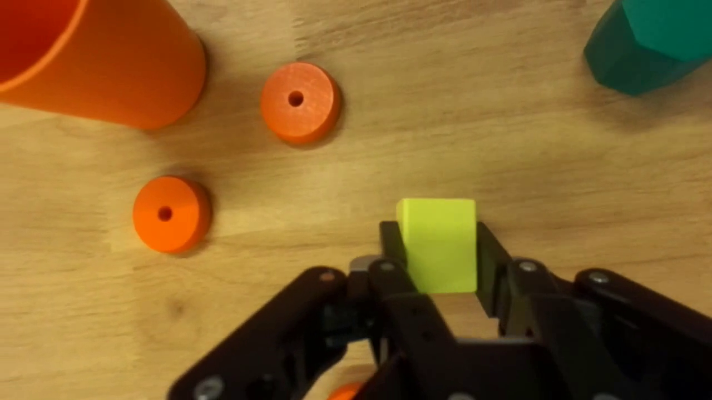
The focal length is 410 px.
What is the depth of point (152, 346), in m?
0.200
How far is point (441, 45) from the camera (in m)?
0.185
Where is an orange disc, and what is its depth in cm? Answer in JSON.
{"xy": [300, 103], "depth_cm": 19.1}
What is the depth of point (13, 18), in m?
0.165
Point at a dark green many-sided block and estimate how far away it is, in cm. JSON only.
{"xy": [648, 45], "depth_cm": 13.6}
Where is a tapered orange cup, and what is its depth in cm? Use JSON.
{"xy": [102, 57], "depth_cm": 13.4}
